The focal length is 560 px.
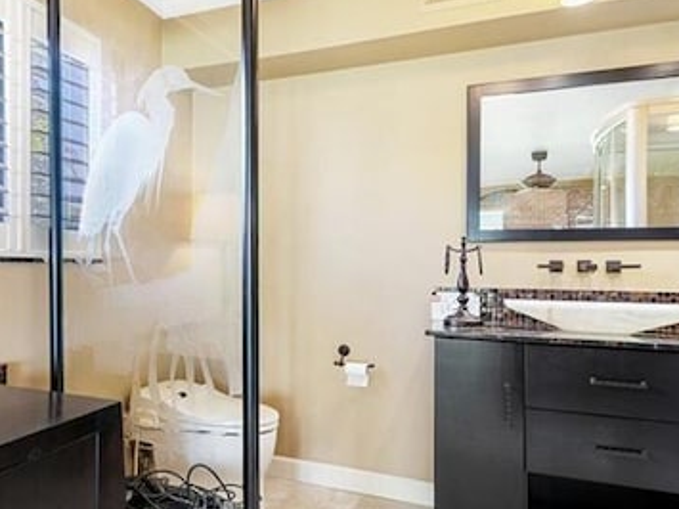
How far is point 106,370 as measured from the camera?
1945mm

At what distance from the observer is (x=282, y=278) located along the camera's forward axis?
2.99 metres

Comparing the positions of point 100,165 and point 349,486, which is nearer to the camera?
point 100,165

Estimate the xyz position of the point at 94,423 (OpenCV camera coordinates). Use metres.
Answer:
(-0.63, 0.44, 1.35)

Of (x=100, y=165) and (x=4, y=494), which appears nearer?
(x=4, y=494)

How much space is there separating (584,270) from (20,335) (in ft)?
7.43

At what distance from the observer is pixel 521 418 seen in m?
2.17

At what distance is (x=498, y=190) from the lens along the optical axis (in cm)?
266

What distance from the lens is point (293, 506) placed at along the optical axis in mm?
2621

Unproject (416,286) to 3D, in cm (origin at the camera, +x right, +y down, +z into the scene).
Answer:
(35, 16, 277)

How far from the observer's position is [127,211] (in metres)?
1.90

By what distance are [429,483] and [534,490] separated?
48 cm

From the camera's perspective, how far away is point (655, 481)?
6.72 ft

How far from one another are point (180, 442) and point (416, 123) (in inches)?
71.8

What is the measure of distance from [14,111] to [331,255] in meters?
1.62

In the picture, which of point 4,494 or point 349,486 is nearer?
point 4,494

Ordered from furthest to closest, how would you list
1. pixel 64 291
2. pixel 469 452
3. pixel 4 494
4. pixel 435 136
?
1. pixel 435 136
2. pixel 469 452
3. pixel 64 291
4. pixel 4 494

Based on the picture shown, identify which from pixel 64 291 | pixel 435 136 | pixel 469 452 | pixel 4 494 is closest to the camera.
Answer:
pixel 4 494

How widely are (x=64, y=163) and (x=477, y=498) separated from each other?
199 centimetres

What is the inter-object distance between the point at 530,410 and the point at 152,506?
140 centimetres

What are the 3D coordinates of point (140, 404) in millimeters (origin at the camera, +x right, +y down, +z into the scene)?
(-747, 563, 1982)

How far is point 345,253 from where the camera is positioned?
289 centimetres

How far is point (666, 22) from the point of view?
250 cm
